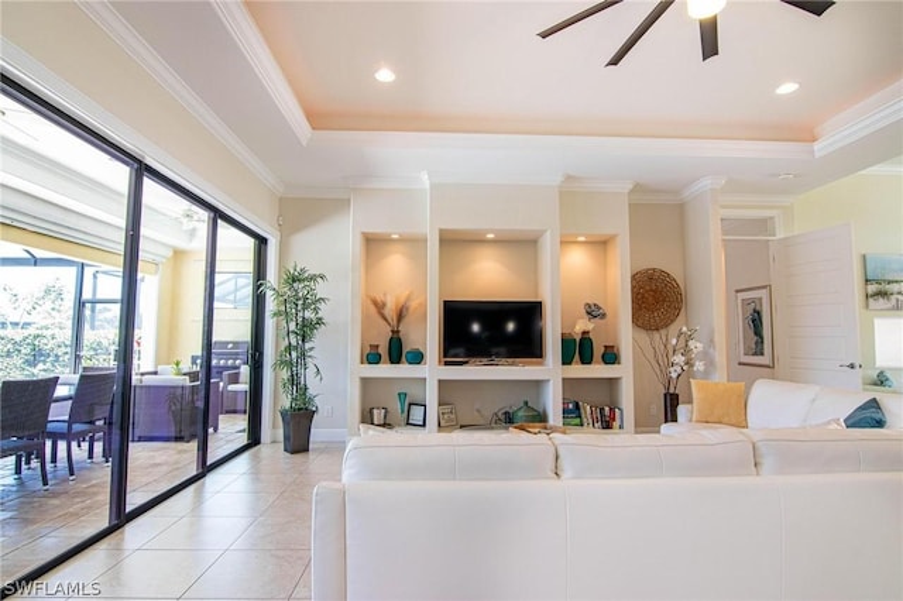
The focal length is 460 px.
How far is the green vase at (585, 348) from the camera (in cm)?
523.4
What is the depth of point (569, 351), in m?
5.17
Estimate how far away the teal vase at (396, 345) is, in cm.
519.5
